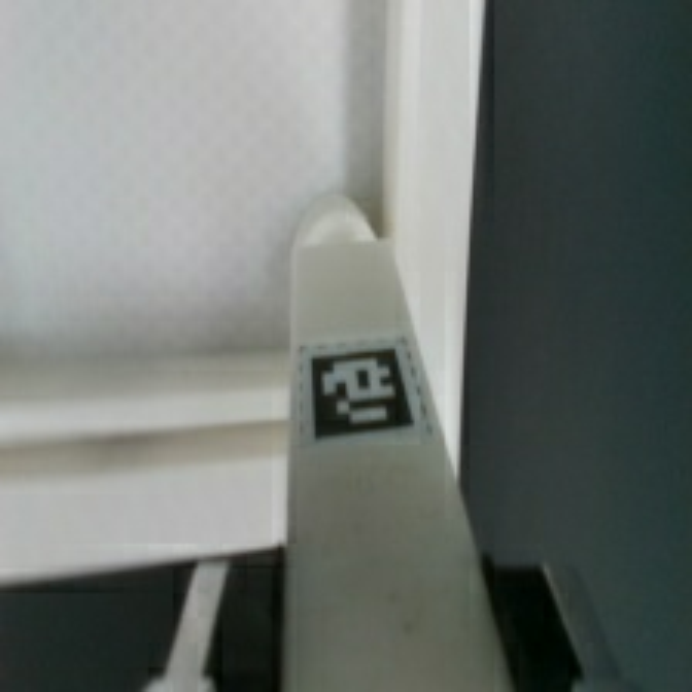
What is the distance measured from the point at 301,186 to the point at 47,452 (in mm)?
102

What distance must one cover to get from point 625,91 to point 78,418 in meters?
0.22

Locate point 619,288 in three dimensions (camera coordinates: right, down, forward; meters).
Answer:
(0.118, -0.013, 0.216)

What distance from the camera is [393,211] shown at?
0.17m

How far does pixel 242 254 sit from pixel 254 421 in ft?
0.12

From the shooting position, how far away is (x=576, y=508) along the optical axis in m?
0.23

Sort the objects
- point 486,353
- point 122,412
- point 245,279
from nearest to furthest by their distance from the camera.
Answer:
point 122,412 < point 245,279 < point 486,353

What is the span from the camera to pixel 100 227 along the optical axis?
17.9 cm

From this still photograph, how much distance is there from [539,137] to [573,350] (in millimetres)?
57

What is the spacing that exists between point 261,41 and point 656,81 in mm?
161

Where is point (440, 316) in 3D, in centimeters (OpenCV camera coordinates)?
(3.2, -0.5, 17.7)

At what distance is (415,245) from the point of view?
17.2cm

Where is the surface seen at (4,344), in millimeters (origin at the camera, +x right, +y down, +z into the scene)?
(-128, 1, 180)

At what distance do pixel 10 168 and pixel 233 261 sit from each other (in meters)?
0.08

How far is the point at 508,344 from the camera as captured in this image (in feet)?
0.70

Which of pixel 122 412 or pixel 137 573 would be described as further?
pixel 137 573

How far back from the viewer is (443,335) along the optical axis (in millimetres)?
178

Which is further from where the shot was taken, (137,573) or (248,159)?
(137,573)

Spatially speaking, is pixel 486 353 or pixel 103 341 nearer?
pixel 103 341

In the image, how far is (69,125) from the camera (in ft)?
0.57

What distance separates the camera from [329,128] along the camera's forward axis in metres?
0.18

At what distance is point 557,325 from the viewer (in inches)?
8.45

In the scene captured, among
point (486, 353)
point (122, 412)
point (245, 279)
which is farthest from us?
point (486, 353)
